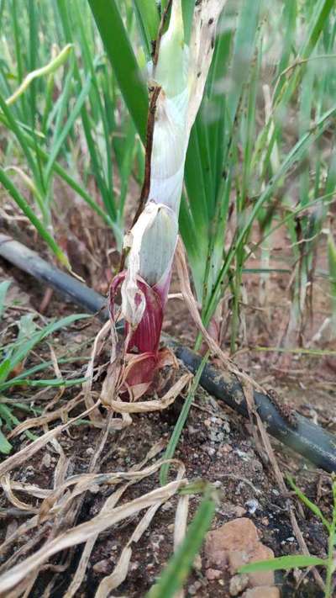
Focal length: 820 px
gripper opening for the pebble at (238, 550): 34 mm.
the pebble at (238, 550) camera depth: 396 mm.
